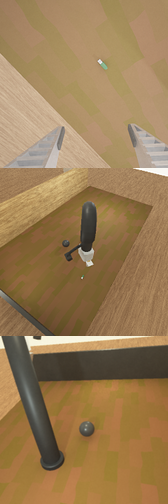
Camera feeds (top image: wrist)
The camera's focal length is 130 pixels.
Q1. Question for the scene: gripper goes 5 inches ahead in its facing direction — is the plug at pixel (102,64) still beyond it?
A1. yes

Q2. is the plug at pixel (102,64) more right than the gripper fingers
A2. yes

